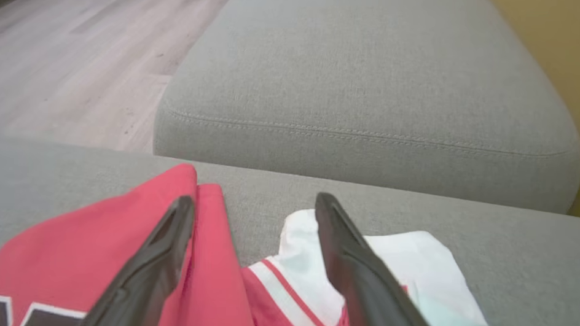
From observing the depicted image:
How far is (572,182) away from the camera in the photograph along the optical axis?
1.245ft

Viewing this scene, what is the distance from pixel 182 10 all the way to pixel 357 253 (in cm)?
172.4

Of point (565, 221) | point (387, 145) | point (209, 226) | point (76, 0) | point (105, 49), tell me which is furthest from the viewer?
point (76, 0)

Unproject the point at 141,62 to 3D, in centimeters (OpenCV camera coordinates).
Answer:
(-57.7, -39.4, 114.0)

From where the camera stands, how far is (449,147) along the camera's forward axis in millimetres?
362

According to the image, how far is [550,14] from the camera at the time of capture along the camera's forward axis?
530 millimetres

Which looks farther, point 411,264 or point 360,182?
point 360,182

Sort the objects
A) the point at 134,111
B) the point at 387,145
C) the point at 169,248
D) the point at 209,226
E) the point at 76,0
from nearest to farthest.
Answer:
1. the point at 169,248
2. the point at 209,226
3. the point at 387,145
4. the point at 134,111
5. the point at 76,0

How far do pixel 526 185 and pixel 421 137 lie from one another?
12.9cm

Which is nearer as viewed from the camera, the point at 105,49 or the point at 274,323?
the point at 274,323

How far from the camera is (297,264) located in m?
0.182

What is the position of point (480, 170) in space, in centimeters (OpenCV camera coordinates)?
(21.1, 0.9, 36.4)

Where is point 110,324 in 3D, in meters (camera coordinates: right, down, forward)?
(-0.036, 0.033, 0.055)

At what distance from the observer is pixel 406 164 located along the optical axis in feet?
1.210

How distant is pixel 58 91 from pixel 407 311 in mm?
1292

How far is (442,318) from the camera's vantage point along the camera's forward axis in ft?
0.485

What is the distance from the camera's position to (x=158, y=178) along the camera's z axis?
0.772 ft

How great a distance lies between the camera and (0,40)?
1288mm

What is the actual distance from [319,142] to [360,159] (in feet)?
0.172

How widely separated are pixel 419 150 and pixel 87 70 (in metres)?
1.227

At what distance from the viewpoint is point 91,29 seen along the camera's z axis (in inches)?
53.52

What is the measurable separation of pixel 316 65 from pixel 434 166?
0.632ft

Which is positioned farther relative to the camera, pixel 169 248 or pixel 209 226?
pixel 209 226
